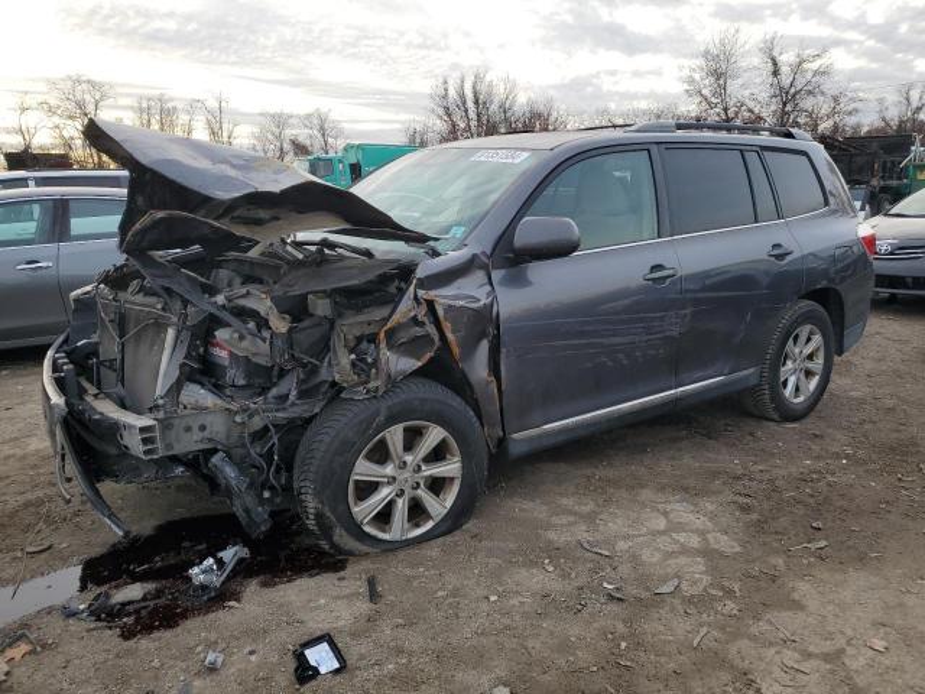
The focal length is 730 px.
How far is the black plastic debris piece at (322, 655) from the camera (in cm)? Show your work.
Edges: (294, 676), (345, 659)
True span: about 18.9 cm
Span in pixels = sqrt((345 - 294)^2 + (676 - 659)^2) = 54 px
Distance from the camera = focal length * true span / span in pixels = 730 * 18.9 / 54 = 255.5 cm
